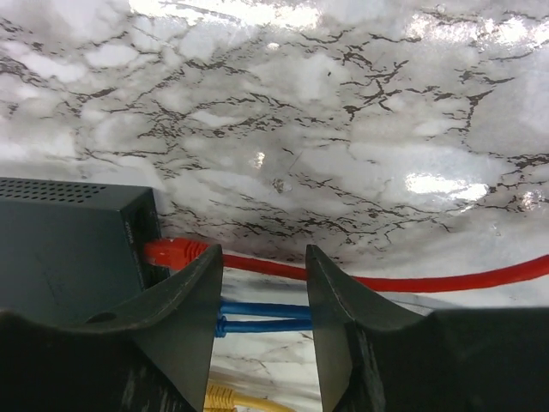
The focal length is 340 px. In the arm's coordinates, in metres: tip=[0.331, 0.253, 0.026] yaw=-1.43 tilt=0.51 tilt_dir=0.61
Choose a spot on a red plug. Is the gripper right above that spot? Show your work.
Red plug: at (171, 254)
Where the gripper would land: (269, 240)
Gap right in the picture ≈ -0.042 m
Gap up in the picture ≈ -0.003 m
Picture right, in the arm's axes = (cos(yaw), sin(yaw)) = (cos(-1.43), sin(-1.43)) = (0.140, -0.990)
Picture up, in the arm's axes = (-sin(yaw), cos(yaw)) = (0.990, 0.140)
Move = gap right · picture right + gap up · picture up = -0.042 · (0.140, -0.990) + (-0.003) · (0.990, 0.140) = (-0.009, 0.041) m
New position = tip + move = (0.331, 0.253) + (-0.009, 0.041) = (0.322, 0.294) m
Distance to move = √((-0.009)² + 0.041²) = 0.042 m
Lined up (within 0.02 m)? 0.042 ≥ 0.02, so no
